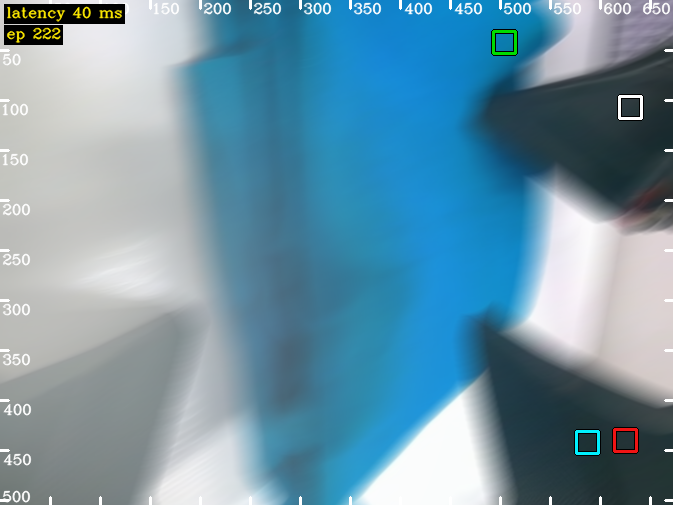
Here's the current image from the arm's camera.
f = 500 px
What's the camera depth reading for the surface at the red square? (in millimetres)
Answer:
64 millimeters
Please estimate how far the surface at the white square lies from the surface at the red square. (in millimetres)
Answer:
197 millimeters
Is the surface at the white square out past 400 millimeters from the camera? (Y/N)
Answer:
N
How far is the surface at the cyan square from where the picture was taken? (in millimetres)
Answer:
74 millimeters
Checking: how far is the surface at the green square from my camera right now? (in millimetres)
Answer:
229 millimeters
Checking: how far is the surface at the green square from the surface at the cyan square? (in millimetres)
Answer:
204 millimeters
